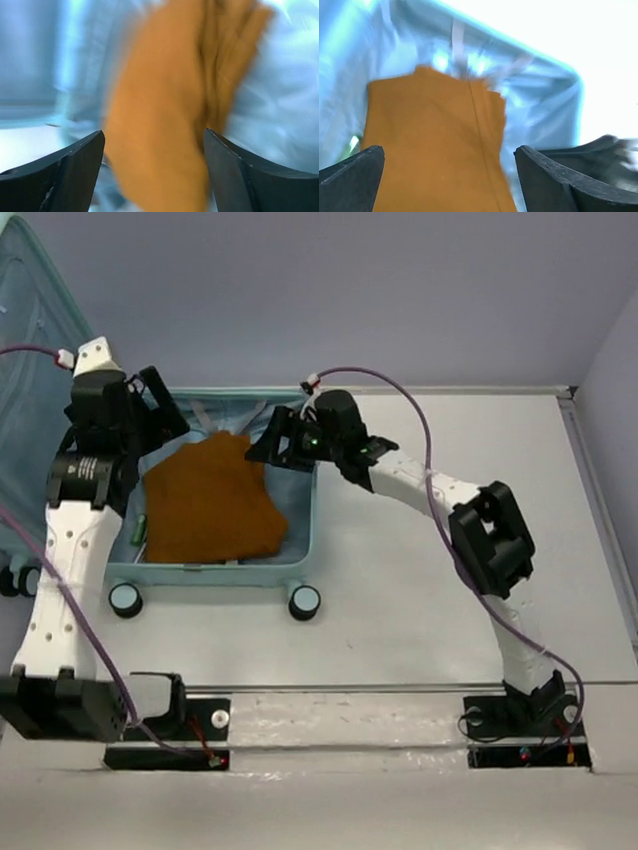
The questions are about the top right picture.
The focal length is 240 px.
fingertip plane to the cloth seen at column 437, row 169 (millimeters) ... 108
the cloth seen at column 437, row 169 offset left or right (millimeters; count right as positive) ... -30
